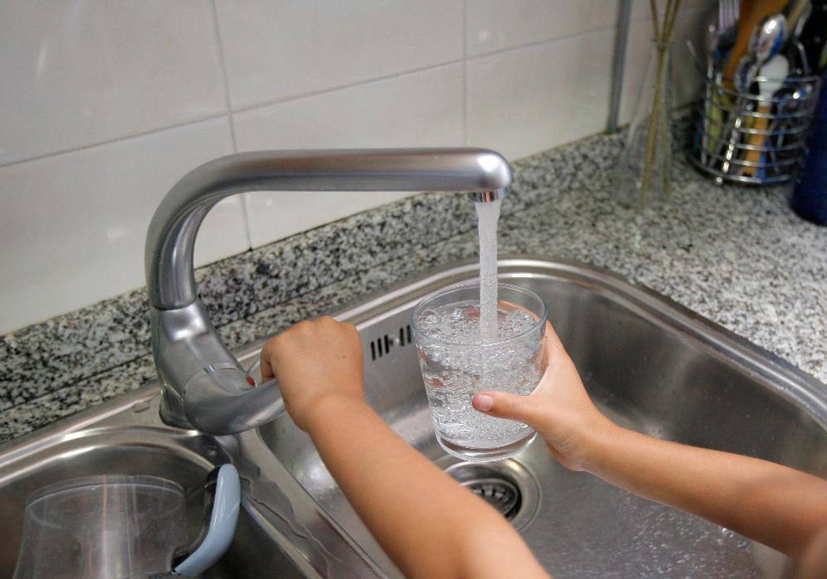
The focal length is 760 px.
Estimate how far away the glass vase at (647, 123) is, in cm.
109.8
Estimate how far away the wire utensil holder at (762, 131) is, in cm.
112.2
